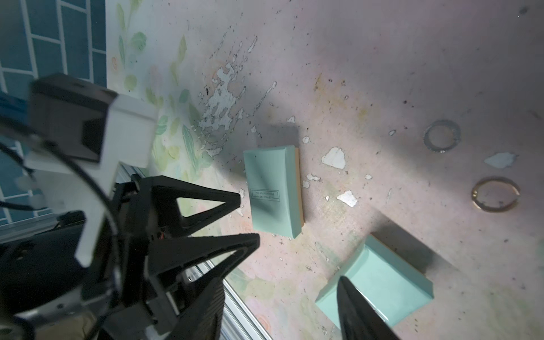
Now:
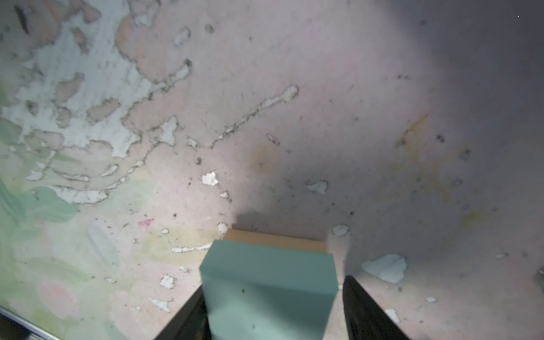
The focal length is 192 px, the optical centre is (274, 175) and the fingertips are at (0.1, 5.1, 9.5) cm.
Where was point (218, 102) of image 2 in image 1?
[253, 97]
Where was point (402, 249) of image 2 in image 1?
[337, 143]
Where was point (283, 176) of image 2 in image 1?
[277, 119]
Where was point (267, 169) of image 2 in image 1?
[271, 118]
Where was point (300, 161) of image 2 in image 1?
[282, 110]
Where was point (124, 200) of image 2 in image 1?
[227, 149]
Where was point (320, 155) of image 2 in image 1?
[288, 105]
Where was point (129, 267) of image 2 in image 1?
[228, 186]
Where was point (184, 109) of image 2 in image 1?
[244, 103]
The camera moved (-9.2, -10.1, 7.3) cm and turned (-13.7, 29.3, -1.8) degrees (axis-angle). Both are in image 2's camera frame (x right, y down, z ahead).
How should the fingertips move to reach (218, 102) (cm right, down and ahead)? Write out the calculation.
Match in image 1: (253, 97)
Lens distortion: small
Corrected for the turn = (253, 97) rotated by (13.7, -29.3, 1.8) degrees = (126, 4)
Disparity in y = 4 − 102 = -98 px
Pixels from centre = 4 − 175 = -171 px
Depth = (focal length × move down − pixels from centre × move ahead) / disparity = (192 × (-10.1) − (-171) × 7.3) / (-98) = (-1939.2 − (-1248.3)) / (-98) = -690.9 / (-98) = 7.0 cm
Right of the camera ≈ -2.0 cm
Down from the camera ≈ -2.5 cm
From the fingertips = (right, down, depth) − fingertips = (-2.0, -2.5, 7.0) − (0.1, 5.1, 9.5) = (-2.1, -7.6, -2.5) cm
Between the fingers? no
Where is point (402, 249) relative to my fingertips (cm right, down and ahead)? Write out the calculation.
Match in image 1: (337, 143)
Lens distortion: small
Corrected for the turn = (337, 143) rotated by (13.7, -29.3, 1.8) degrees = (238, 94)
Disparity in x = 238 − 402 = -164 px
Pixels from centre = 238 − 274 = -36 px
Depth = (focal length × move right − pixels from centre × move ahead) / disparity = (192 × (-9.2) − (-36) × 7.3) / (-164) = (-1766.4 − (-262.8)) / (-164) = -1503.6 / (-164) = 9.2 cm
Right of the camera ≈ 6.1 cm
Down from the camera ≈ 3.3 cm
From the fingertips = (right, down, depth) − fingertips = (6.1, 3.3, 9.2) − (0.1, 5.1, 9.5) = (6.0, -1.8, -0.3) cm
Between the fingers? no
